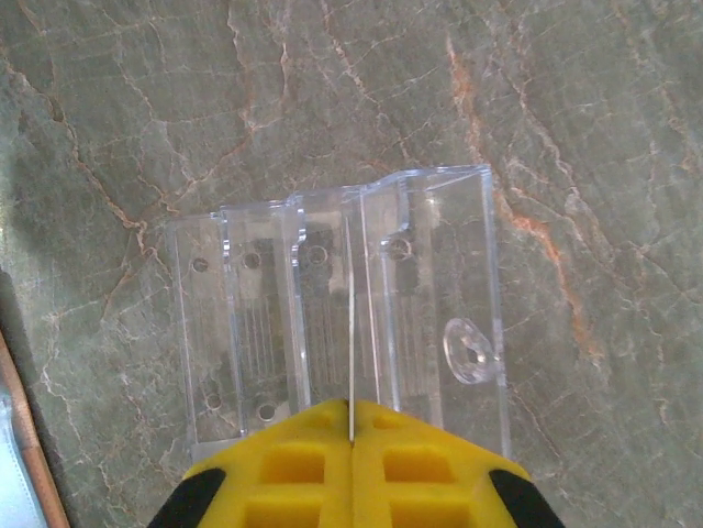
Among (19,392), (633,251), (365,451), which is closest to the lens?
(365,451)

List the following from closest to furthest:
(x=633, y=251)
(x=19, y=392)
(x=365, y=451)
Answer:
(x=365, y=451) < (x=19, y=392) < (x=633, y=251)

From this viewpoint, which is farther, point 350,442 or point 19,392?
point 19,392

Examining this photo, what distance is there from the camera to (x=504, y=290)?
8.39 inches

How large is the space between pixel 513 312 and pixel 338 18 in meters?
0.164

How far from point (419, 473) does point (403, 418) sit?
0.011 metres

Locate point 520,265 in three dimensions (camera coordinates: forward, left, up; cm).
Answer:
(21.3, -8.2, -0.3)

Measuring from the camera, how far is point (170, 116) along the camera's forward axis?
0.188 meters

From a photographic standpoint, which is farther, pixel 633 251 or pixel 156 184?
pixel 633 251

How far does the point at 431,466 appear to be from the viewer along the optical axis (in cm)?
7.2

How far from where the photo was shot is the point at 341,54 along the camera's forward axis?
19.8 cm

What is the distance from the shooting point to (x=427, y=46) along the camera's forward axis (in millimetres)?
204

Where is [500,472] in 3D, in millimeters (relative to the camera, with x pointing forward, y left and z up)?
(63, -21, -31)

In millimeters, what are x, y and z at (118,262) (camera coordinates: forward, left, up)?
(186, 104, -1)

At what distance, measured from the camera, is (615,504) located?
0.224m

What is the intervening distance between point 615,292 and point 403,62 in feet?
0.520

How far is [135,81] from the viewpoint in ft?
0.608

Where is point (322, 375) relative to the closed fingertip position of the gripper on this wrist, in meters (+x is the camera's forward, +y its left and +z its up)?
(0.104, 0.016, -0.018)

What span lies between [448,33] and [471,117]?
41mm

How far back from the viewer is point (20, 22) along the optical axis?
17.8cm

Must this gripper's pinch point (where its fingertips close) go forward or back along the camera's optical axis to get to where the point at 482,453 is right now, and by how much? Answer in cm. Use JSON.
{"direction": "back", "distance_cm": 2.5}

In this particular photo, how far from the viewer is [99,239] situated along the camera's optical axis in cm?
18.4

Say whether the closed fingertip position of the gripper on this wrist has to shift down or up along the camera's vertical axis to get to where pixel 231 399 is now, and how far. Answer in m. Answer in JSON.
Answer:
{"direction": "down", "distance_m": 0.028}

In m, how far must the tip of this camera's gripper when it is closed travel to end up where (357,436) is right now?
0.020

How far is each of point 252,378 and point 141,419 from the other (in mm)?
51

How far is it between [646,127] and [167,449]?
28.4cm
